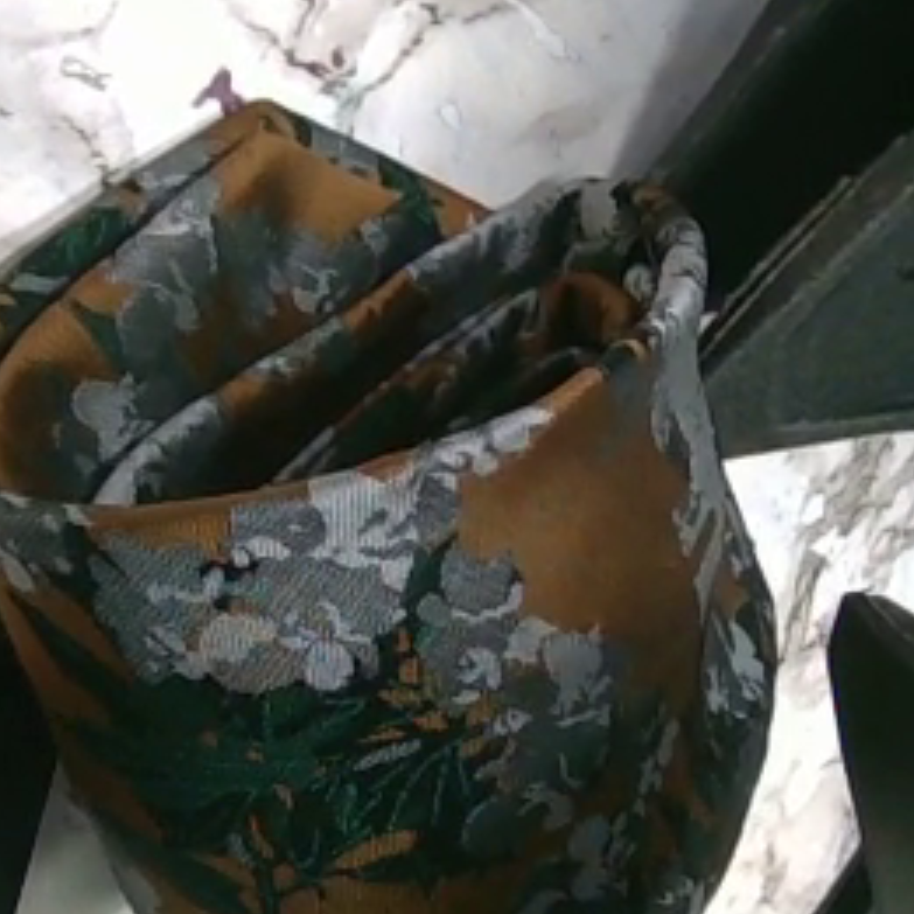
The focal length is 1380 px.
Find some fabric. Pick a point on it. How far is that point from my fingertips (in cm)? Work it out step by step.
Where the fingertips would meet: at (446, 629), depth ≈ 14.9 cm
Fabric: at (292, 597), depth ≈ 11.4 cm
Ahead = object depth - fingertip depth = 11.4 - 14.9 = -3.5 cm
Right of the fingertips ≈ -1.1 cm
Down from the fingertips ≈ -0.7 cm
Distance = sqrt(ahead^2 + right^2 + down^2) = sqrt((-3.5)^2 + (-1.1)^2 + (-0.7)^2) = 3.7 cm
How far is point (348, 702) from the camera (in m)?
0.118
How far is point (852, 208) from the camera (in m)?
0.171
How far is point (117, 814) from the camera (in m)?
0.128
